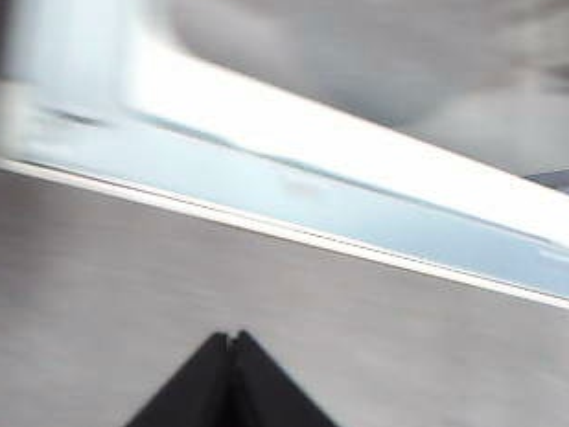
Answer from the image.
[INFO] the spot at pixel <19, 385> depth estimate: 22.1 centimetres
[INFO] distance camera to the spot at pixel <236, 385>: 11.1 centimetres
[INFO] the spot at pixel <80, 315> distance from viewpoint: 23.4 centimetres
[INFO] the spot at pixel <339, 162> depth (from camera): 24.6 centimetres
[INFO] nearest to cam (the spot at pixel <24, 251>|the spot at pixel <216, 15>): the spot at pixel <24, 251>
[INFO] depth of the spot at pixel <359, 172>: 25.1 centimetres
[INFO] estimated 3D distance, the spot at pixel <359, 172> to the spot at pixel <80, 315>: 9.2 centimetres
